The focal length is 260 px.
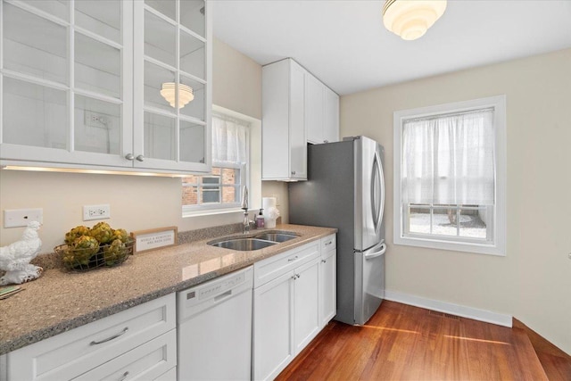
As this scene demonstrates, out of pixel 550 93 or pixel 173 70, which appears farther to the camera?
pixel 550 93

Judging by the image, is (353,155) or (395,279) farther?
(395,279)

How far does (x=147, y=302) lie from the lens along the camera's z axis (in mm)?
1021

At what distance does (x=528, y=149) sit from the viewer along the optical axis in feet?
8.02

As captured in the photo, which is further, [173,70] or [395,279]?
[395,279]

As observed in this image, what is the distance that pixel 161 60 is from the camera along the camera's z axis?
4.73 ft

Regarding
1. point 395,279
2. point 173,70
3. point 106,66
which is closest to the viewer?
point 106,66

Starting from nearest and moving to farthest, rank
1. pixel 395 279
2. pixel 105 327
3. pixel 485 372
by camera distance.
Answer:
pixel 105 327, pixel 485 372, pixel 395 279

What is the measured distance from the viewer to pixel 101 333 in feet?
2.94

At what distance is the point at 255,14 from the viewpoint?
188cm

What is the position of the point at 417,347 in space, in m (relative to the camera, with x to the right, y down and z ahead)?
(1.11, 1.32, 2.19)

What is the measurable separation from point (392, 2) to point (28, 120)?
1.67 meters

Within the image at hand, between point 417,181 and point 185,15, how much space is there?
109 inches

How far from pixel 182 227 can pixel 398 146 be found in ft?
8.32

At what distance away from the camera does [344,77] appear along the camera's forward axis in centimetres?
291

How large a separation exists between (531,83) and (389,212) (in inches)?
70.5

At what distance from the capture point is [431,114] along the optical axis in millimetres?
2924

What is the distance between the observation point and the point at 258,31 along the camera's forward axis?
2090 mm

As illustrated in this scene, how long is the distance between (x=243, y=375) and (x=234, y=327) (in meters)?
0.32

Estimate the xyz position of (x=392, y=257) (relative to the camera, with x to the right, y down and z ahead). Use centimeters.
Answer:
(128, 80, 313)

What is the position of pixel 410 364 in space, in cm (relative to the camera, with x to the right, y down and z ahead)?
(95, 132, 198)

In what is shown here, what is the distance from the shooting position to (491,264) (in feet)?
8.61

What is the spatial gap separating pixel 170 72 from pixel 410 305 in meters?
3.25
